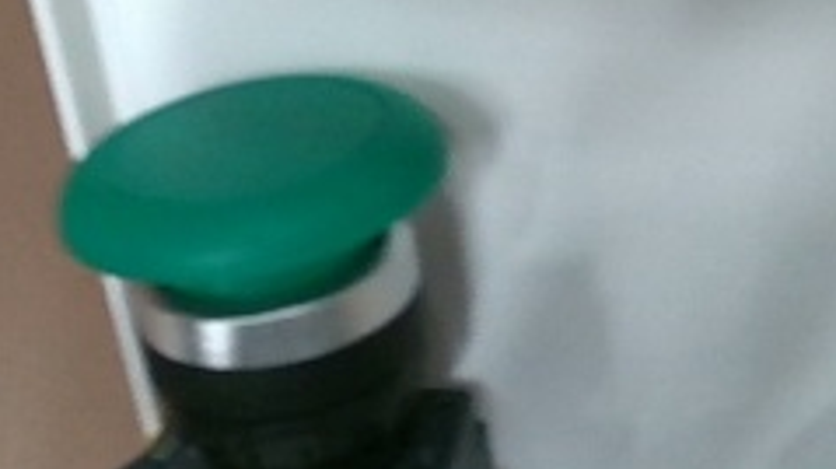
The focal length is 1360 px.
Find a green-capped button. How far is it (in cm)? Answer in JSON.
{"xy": [243, 201], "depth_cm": 15.1}
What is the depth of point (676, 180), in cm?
17.9
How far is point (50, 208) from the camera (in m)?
0.254
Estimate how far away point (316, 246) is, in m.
0.152
